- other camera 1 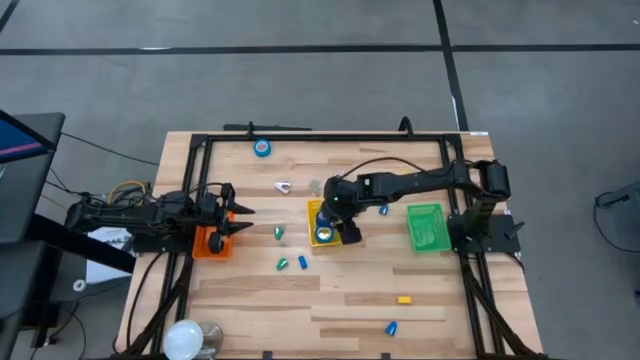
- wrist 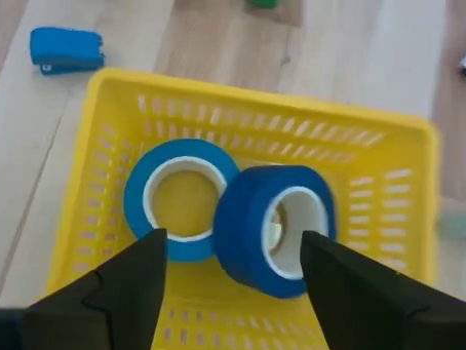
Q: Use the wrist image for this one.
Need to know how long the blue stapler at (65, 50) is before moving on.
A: 0.038 meters
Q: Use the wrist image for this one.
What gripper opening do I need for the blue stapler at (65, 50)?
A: 0.025 meters
